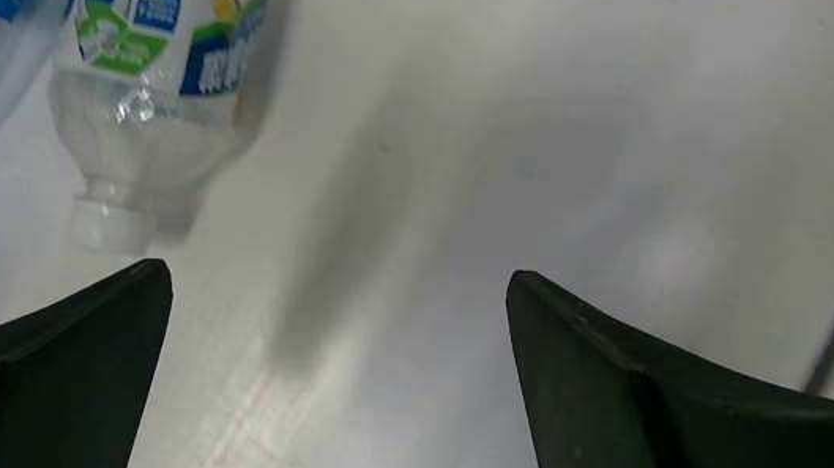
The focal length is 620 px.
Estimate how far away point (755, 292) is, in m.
0.25
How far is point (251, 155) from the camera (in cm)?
26.8
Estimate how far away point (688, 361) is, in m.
0.09
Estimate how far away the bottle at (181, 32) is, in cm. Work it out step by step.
True size ≈ 6.5 cm
Edges: (73, 2), (252, 53)
Size in pixels = √((252 - 73)² + (53 - 2)²) = 186 px
Distance from the camera = focal length · true size / size in pixels = 620 · 6.5 / 186 = 21.7 cm
